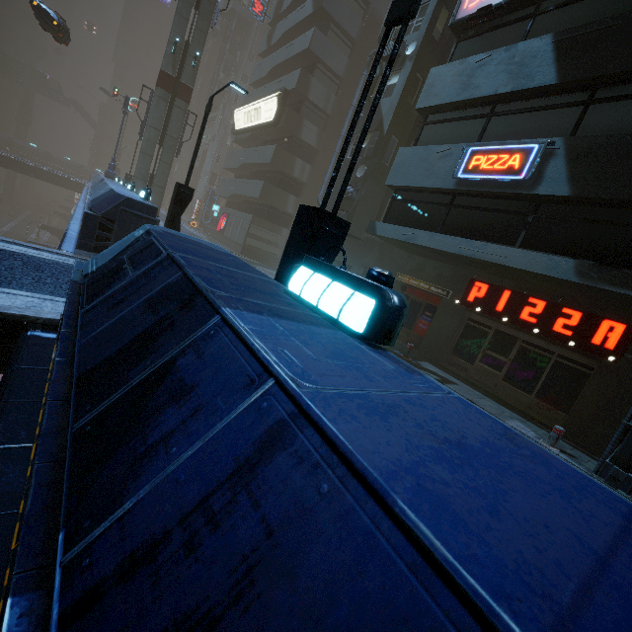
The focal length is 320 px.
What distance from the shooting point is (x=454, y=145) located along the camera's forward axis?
35.1ft

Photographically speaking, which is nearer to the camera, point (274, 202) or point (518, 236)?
point (518, 236)

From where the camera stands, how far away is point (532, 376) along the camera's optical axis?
10.7 meters

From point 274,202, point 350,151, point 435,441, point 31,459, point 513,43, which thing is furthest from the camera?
point 274,202

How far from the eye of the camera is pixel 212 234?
1346 inches

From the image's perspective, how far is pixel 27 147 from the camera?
2633 inches

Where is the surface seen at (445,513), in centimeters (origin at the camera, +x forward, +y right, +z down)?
(76, 31, 47)

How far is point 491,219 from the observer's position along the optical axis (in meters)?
9.67

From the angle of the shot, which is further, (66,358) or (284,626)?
(66,358)

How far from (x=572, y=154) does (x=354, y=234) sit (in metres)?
9.87

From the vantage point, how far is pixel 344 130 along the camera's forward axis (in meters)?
17.3

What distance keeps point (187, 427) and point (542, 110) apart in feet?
40.3

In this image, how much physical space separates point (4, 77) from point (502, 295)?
11398 centimetres

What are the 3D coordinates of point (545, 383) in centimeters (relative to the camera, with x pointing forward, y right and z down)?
(1041, 756, 223)

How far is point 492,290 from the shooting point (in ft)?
38.0

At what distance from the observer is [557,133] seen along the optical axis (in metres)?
8.69

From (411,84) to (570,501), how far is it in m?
19.0

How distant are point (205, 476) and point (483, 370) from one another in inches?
509

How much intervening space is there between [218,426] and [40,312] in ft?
18.6

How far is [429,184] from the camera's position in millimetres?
11242

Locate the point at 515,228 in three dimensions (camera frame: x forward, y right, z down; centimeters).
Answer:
(908, 574, -251)

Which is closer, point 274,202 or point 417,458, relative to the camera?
point 417,458

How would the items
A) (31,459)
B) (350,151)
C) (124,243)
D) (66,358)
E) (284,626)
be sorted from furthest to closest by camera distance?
(350,151)
(124,243)
(31,459)
(66,358)
(284,626)
